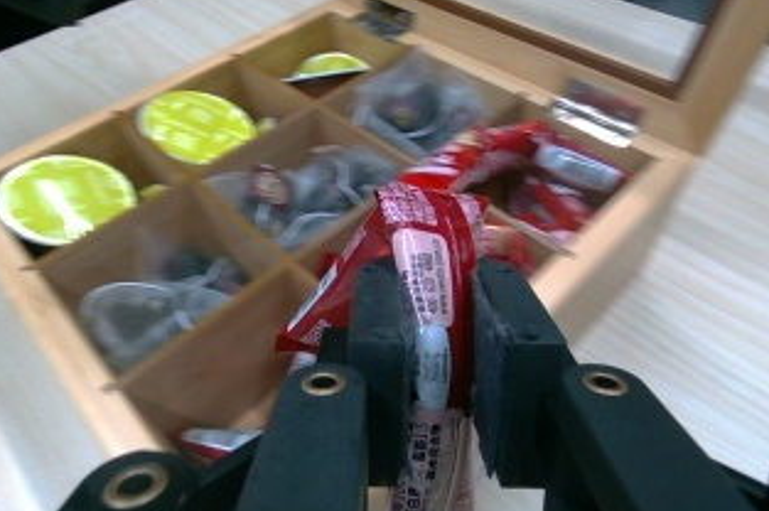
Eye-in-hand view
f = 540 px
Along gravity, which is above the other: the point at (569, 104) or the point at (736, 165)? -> It's the point at (569, 104).
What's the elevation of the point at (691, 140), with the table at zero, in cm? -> Its height is 7.8 centimeters.
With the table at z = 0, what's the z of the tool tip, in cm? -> The tips are 12.8 centimeters up.
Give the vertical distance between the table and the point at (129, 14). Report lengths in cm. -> It's 0.0 centimeters up.
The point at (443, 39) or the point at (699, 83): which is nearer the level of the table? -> It's the point at (443, 39).
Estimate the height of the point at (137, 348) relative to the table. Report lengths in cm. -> It's 5.8 centimeters up.
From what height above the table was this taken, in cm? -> It's 21.9 centimeters up.
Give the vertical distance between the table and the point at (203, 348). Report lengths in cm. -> It's 6.6 centimeters up.
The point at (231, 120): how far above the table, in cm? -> Its height is 5.9 centimeters.
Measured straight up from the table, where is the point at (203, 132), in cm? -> Its height is 6.4 centimeters.
